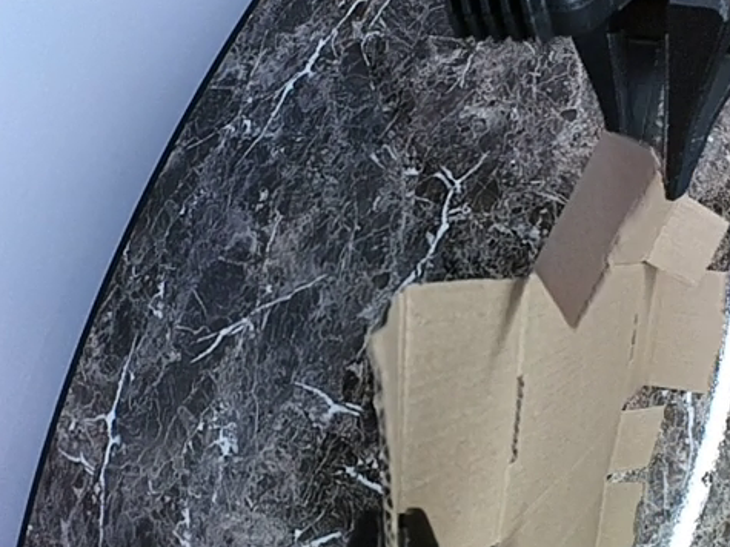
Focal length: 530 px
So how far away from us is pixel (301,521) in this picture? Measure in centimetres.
43.8 cm.

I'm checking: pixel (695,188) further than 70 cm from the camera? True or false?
False.

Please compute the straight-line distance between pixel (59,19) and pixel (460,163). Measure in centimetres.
46.2 cm.

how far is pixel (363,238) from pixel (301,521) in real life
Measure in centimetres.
27.2 cm.

